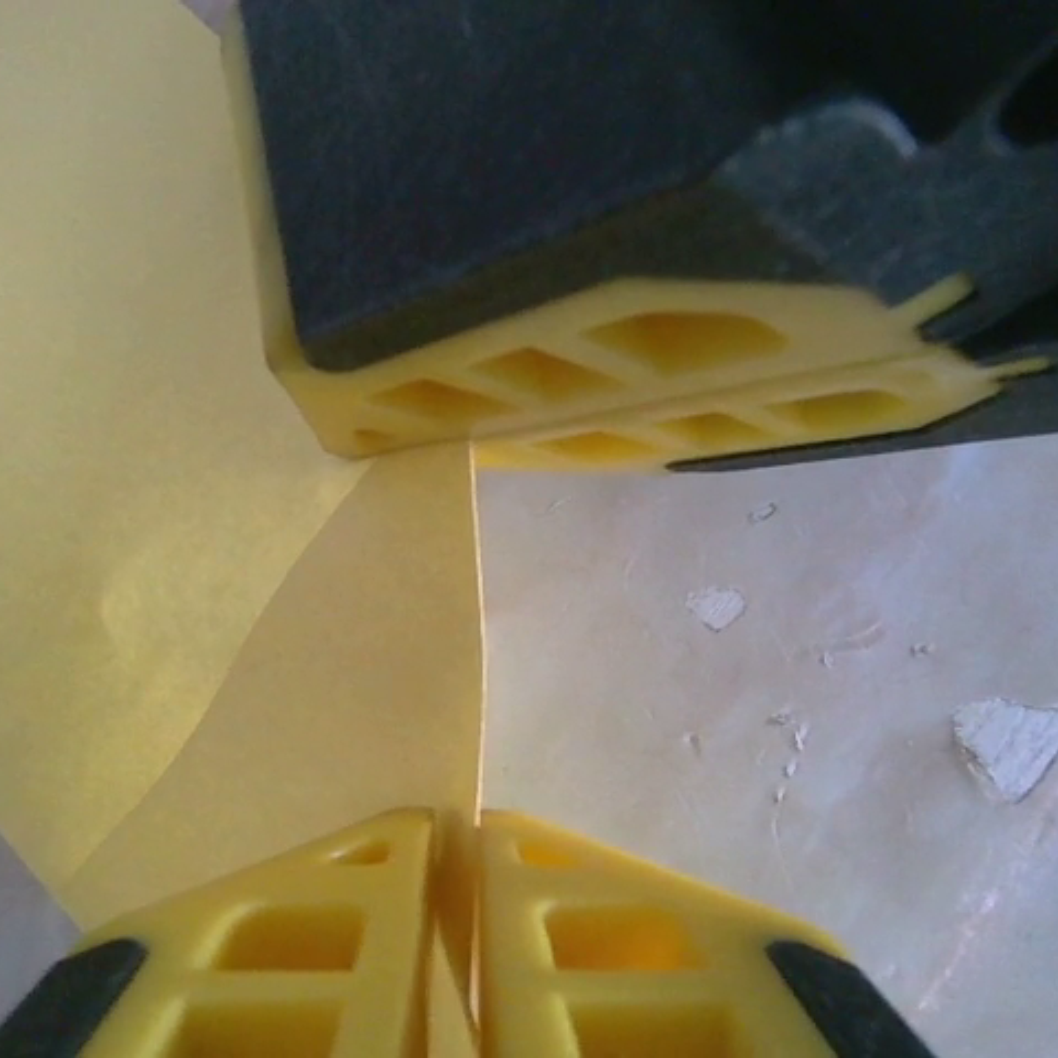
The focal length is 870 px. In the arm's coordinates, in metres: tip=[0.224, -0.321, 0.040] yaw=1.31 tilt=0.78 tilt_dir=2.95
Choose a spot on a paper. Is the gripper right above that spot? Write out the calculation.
Paper: pixel (45, 486)
Where the gripper would land: (467, 846)
Error right in the picture ≈ -0.070 m
Error up in the picture ≈ 0.055 m
Picture right, in the arm's axes = (cos(yaw), sin(yaw)) = (cos(1.31), sin(1.31)) = (0.258, 0.966)
Picture up, in the arm's axes = (-sin(yaw), cos(yaw)) = (-0.966, 0.258)
Move = error right × picture right + error up × picture up = -0.070 × (0.258, 0.966) + 0.055 × (-0.966, 0.258) = (-0.071, -0.053) m
Target = tip + move = (0.224, -0.321) + (-0.071, -0.053) = (0.153, -0.374) m
Distance to move = √((-0.071)² + (-0.053)²) = 0.089 m
Lined up (within 0.02 m)? 0.089 ≥ 0.02, so no
